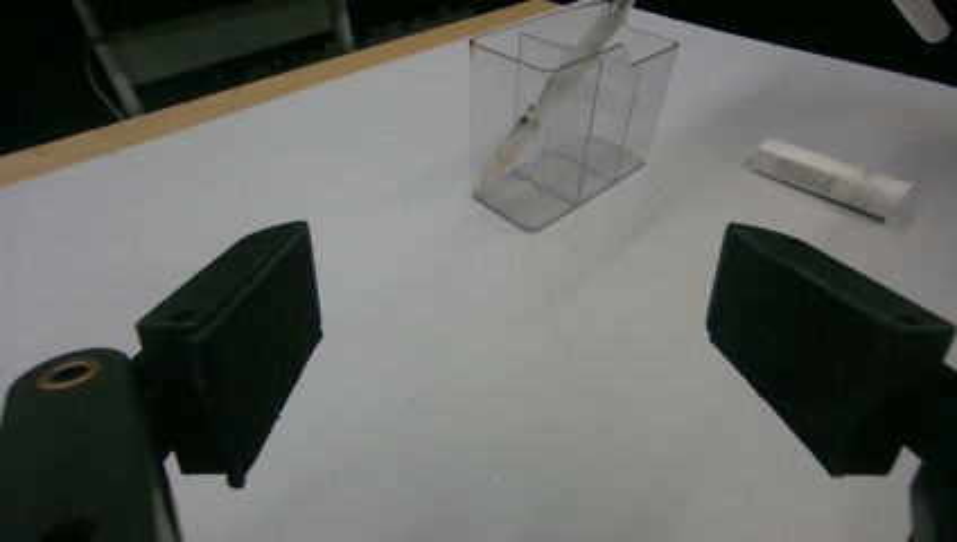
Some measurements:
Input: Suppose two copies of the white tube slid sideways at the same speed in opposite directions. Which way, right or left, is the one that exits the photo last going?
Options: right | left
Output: left
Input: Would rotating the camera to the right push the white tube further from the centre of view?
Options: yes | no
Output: no
